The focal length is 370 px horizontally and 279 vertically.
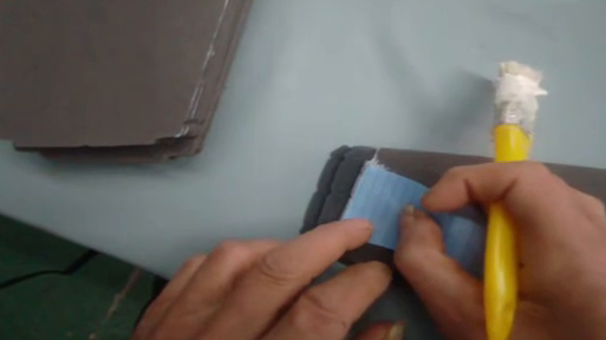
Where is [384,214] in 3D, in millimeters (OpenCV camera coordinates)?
(41, 27, 193)

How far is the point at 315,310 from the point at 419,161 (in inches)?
4.08

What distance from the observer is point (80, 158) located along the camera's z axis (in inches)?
6.68

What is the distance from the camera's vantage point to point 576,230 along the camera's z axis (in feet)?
0.417

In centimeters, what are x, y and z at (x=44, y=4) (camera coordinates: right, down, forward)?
(-11.3, -9.6, 15.1)

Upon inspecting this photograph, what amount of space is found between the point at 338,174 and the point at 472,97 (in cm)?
10.2

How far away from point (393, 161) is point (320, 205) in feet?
0.158

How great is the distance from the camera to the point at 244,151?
0.646 feet

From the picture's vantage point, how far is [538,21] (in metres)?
0.214

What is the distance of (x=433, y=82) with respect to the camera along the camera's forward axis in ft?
0.681

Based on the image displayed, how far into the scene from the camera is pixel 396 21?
0.202m

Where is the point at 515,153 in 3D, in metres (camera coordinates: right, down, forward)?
(0.093, -0.010, 0.163)

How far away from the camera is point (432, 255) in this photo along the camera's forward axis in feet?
0.526

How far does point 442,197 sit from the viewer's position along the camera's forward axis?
153mm

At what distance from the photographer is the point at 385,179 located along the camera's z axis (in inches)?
7.46
